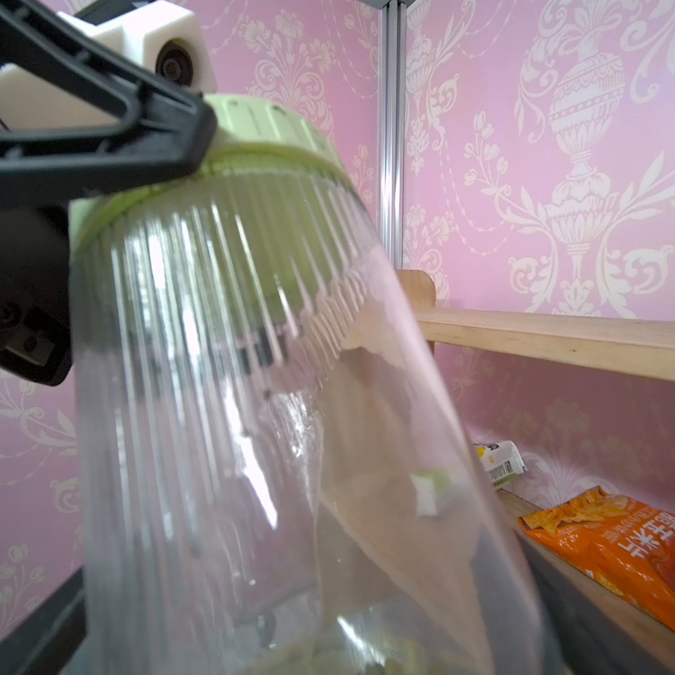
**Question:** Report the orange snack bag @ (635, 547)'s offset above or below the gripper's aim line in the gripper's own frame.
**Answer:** Down: 19.6 cm.

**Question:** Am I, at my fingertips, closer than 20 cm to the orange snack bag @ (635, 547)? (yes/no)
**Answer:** No.

